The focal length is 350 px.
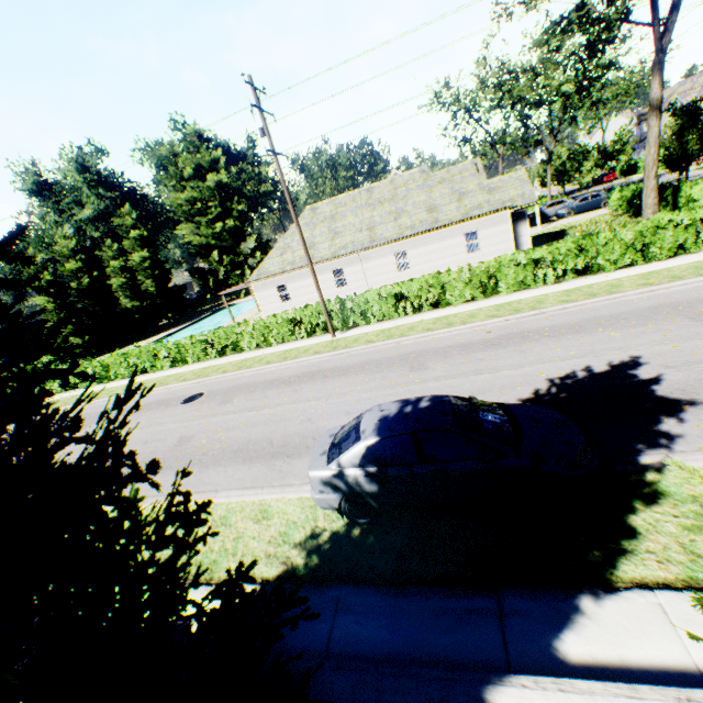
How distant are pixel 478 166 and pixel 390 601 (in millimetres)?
38939

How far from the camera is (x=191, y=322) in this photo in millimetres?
44375

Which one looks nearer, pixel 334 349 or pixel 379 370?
pixel 379 370

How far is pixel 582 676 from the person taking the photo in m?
3.67

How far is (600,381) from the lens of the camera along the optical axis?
8430 mm

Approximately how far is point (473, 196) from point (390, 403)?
2260 centimetres

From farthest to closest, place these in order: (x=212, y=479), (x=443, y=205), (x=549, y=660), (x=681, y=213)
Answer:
(x=443, y=205)
(x=681, y=213)
(x=212, y=479)
(x=549, y=660)

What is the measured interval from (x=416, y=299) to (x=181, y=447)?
482 inches

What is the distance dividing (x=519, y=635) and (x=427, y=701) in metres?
1.54

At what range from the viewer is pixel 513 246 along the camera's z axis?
24.2 metres

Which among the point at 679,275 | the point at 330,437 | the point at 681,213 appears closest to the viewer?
the point at 330,437

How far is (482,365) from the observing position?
11.0m

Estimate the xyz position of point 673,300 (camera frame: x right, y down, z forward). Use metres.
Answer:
(10.38, -1.64, 11.31)

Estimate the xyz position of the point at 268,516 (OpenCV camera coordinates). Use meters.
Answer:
(-1.72, 3.42, 7.27)

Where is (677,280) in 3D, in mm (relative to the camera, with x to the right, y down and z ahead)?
(11502, -2502, 12414)

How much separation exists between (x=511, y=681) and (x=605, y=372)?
7701mm

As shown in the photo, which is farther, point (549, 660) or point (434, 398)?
point (434, 398)

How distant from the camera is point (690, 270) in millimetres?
12898

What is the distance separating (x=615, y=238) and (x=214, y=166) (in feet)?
169

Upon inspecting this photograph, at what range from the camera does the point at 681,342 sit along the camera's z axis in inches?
353

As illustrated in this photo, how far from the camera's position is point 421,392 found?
10.5 metres

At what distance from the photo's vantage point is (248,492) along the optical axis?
27.6ft

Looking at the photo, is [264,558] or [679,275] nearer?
[264,558]
